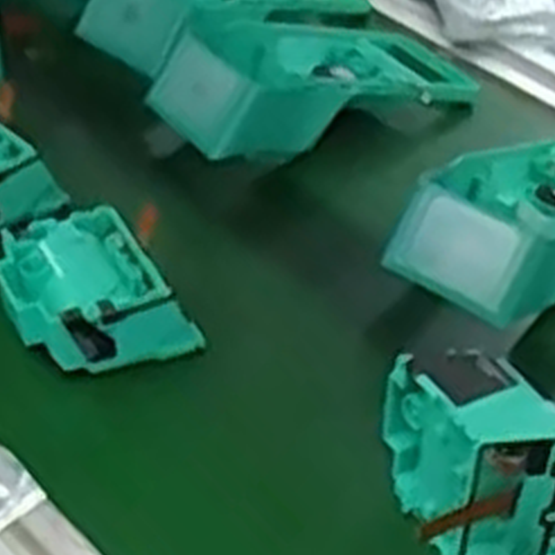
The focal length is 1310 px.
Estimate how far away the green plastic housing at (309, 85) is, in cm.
77.1
